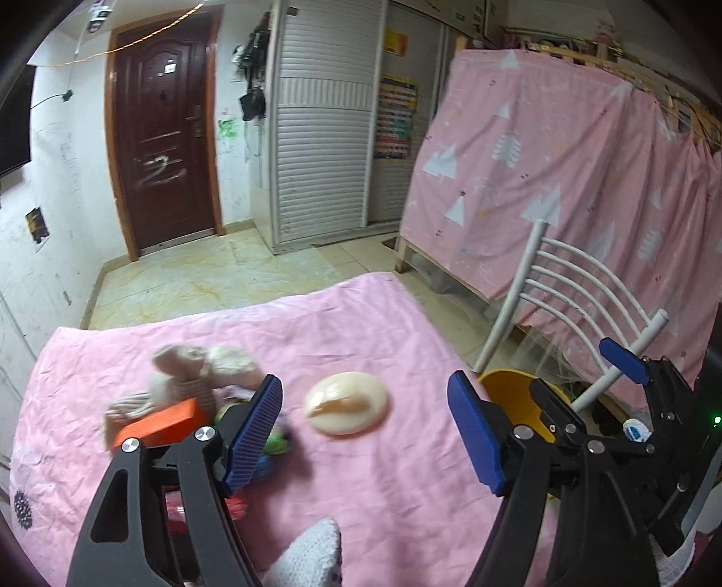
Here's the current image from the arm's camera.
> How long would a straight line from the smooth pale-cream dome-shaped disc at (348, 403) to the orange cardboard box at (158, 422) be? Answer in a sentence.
The segment joining the smooth pale-cream dome-shaped disc at (348, 403) and the orange cardboard box at (158, 422) has a length of 15.7 centimeters.
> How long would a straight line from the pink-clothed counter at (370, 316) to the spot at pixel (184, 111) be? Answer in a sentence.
The segment joining the pink-clothed counter at (370, 316) and the spot at pixel (184, 111) has a length of 222.0 centimeters.
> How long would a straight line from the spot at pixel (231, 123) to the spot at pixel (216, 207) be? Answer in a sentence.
The segment joining the spot at pixel (231, 123) and the spot at pixel (216, 207) has a length of 70.4 centimeters.
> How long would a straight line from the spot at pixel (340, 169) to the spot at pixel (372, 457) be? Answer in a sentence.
The segment joining the spot at pixel (340, 169) and the spot at pixel (372, 457) has a length of 188.3 centimeters.
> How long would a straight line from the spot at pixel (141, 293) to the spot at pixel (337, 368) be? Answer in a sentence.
The segment joining the spot at pixel (141, 293) and the spot at pixel (337, 368) has a length of 186.3 centimeters.
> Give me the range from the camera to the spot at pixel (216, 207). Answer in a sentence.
Relative to the camera, the spot at pixel (216, 207) sits at a depth of 193.7 centimeters.
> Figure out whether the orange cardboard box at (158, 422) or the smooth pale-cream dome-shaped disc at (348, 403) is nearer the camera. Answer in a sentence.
Out of the smooth pale-cream dome-shaped disc at (348, 403) and the orange cardboard box at (158, 422), closest to the camera is the orange cardboard box.
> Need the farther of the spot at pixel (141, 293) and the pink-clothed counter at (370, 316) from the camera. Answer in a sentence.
Of the pair the spot at pixel (141, 293) and the pink-clothed counter at (370, 316), the one farther out is the spot at pixel (141, 293).
